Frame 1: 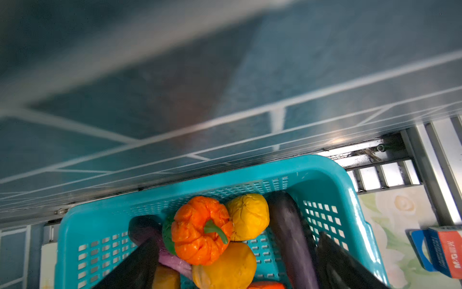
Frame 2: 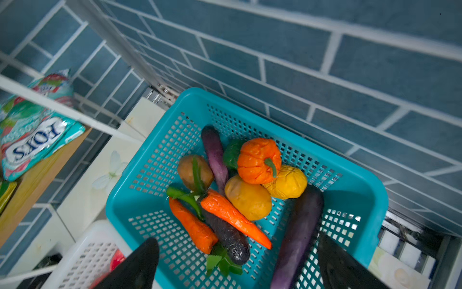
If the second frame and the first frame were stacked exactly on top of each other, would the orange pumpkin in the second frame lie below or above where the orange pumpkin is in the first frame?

above

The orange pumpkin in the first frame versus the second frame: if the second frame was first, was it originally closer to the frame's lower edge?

no

